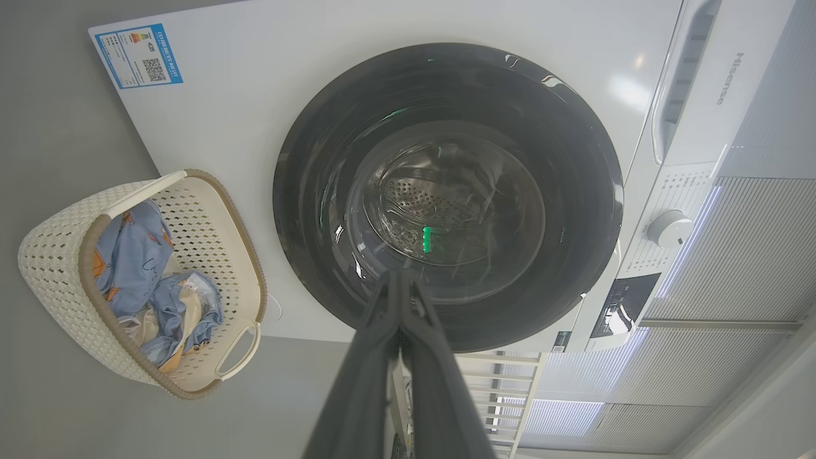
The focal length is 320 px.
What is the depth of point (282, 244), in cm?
47.5
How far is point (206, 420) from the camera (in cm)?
58.4
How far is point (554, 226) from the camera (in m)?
0.442
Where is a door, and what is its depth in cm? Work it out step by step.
Position in the image: (319, 146)
Opposite edges: (279, 156), (619, 232)
Apparent span = √((619 − 279)² + (232 − 156)²) = 348 px
Physical span ≈ 45.0 cm
Depth = focal length × physical span / apparent span = 320 × 45.0 / 348 = 41.4 cm
